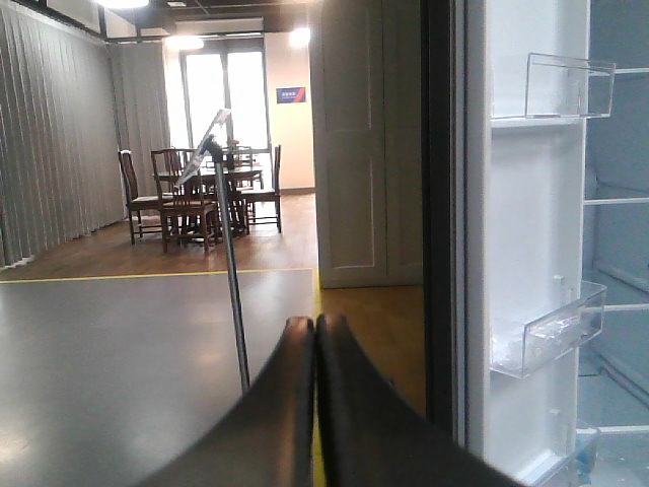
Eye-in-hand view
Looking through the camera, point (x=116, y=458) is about 1.80 meters away.
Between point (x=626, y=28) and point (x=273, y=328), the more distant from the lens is point (x=273, y=328).
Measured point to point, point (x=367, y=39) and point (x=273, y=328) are 2.03 meters apart.
